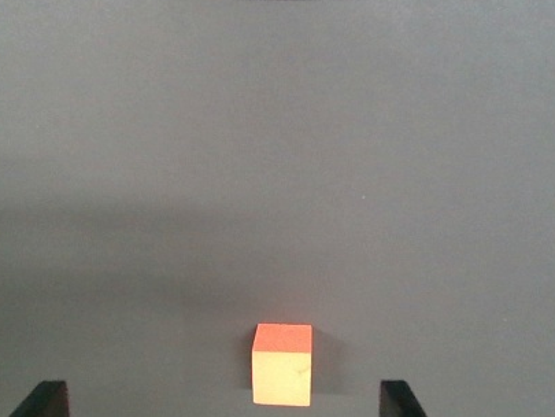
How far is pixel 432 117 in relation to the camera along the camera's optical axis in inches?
20.67

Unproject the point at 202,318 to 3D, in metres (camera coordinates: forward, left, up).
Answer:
(0.601, 0.086, -0.126)

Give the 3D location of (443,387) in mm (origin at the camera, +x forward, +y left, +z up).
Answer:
(600, -185, -200)

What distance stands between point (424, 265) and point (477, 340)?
0.347 ft

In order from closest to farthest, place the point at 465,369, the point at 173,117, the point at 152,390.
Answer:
the point at 173,117 → the point at 465,369 → the point at 152,390

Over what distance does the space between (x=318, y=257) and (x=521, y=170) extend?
0.716ft

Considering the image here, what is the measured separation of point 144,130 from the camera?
1.800ft

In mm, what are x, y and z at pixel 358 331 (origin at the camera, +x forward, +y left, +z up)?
(590, -89, -135)

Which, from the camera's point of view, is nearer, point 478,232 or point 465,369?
point 478,232

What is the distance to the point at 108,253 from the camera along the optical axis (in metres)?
0.588

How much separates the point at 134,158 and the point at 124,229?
3.23 inches

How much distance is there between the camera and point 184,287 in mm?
592

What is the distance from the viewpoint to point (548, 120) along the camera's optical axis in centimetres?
51.8

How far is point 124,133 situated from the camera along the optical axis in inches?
21.68

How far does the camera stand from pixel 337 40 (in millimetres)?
512

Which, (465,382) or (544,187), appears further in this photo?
(465,382)

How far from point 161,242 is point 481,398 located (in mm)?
397

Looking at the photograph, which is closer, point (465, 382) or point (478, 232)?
point (478, 232)

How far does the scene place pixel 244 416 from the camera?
0.630 meters

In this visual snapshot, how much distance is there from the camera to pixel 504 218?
546 millimetres

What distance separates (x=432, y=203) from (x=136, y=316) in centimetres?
35.1

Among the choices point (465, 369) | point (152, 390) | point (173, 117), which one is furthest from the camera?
point (152, 390)

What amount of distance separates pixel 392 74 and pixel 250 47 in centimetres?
14.0
